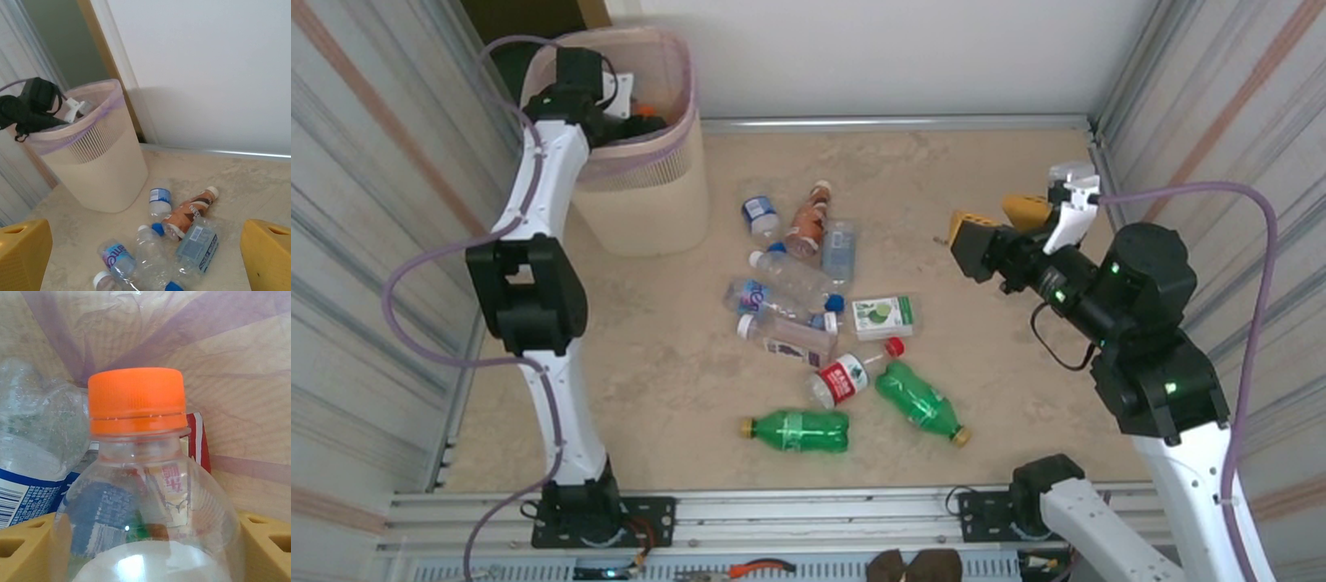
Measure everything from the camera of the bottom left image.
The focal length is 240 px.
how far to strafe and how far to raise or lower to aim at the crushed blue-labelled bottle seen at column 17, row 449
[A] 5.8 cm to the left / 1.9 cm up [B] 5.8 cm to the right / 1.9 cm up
A
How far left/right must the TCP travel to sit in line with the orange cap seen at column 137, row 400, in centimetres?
0.2 cm to the left
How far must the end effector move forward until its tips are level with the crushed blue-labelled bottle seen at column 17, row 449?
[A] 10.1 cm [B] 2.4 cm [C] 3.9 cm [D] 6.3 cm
B
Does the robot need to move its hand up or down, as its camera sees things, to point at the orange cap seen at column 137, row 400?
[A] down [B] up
B
